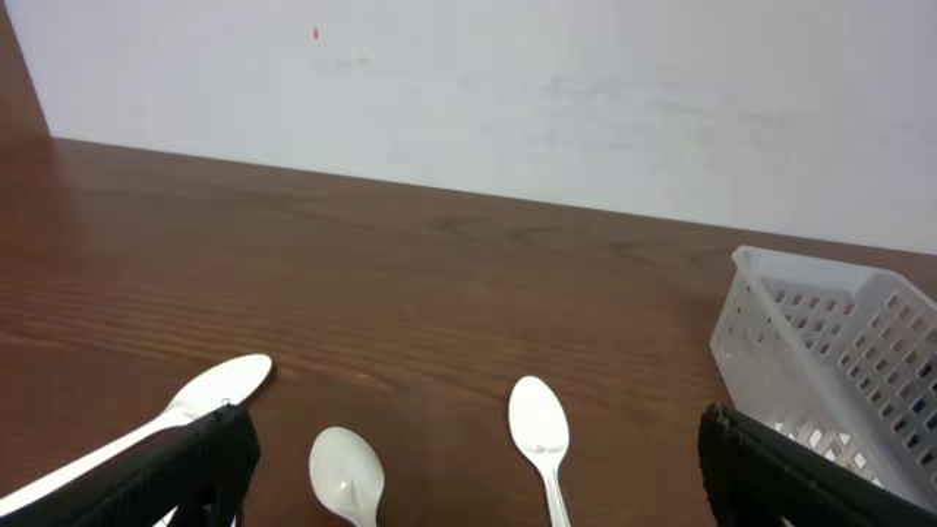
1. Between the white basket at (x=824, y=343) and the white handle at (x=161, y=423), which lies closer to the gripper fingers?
the white handle
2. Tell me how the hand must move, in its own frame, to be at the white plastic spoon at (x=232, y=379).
5.9in to the left, then 4.8in down, then 6.4in forward
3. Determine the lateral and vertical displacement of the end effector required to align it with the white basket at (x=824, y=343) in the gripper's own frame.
11.2in to the right, then 6.0in down
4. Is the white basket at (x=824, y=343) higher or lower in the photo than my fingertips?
higher
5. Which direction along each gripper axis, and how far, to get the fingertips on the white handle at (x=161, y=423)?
7.0in to the left, then 5.1in down, then 5.2in forward
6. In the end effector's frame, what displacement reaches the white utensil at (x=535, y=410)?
1.6in to the right, then 5.8in down, then 6.4in forward
